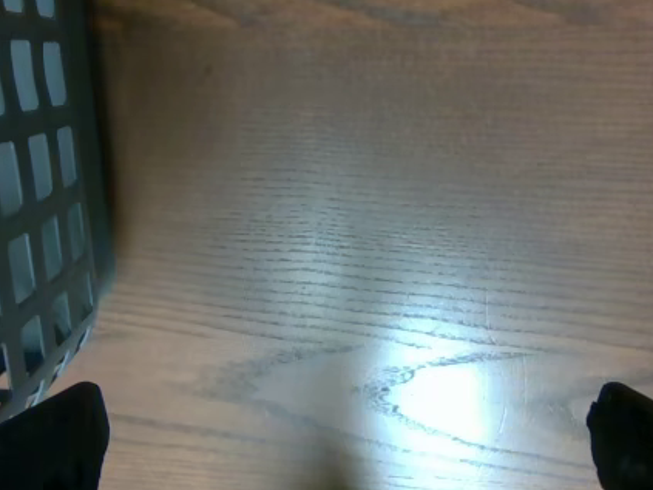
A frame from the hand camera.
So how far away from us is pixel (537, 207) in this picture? Roughly 26.7 cm
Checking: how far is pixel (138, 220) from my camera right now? Roughly 29.6 cm
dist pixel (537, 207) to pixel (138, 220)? Roughly 22.6 cm
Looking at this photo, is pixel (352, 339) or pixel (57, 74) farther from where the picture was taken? Pixel (352, 339)
